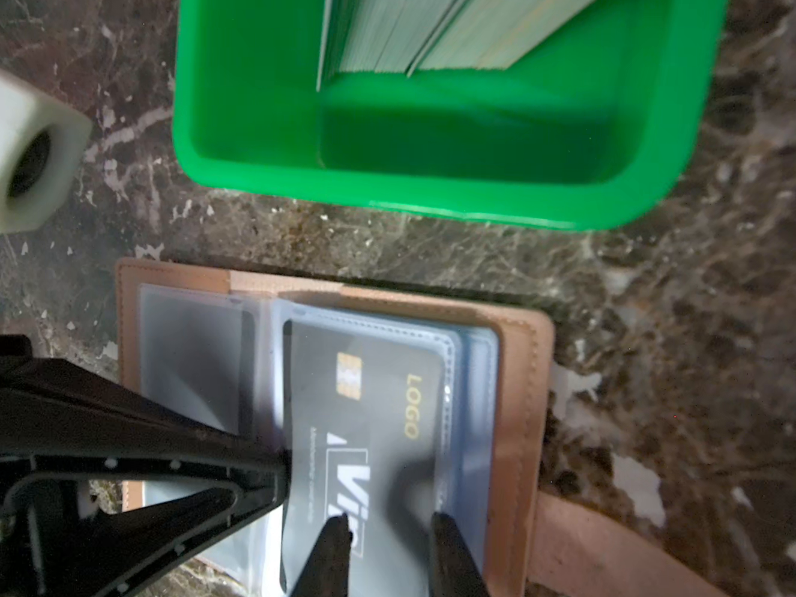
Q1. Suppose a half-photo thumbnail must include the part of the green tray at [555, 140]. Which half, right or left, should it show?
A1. Right

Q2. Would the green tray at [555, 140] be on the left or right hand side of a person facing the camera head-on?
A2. Left

